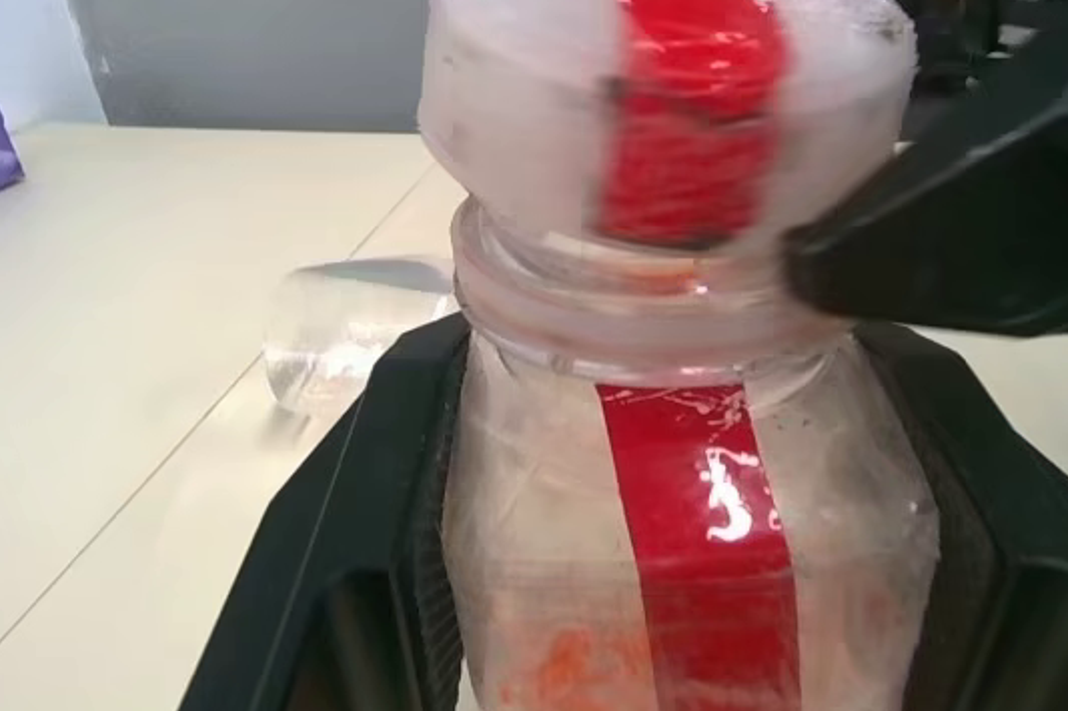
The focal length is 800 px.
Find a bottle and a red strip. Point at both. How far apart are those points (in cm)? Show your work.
Bottle: at (690, 517), depth ~ 6.2 cm
Red strip: at (712, 557), depth ~ 6.0 cm
Offset across the image ~ 0.3 cm
Depth offset = 6.2 - 6.0 = 0.2 cm
Distance = sqrt(offset across the image**2 + depth offset**2) = sqrt(0.3**2 + 0.2**2) = 0.4 cm
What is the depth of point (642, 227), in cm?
5.9
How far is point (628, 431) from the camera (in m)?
0.066
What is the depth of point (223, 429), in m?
0.322
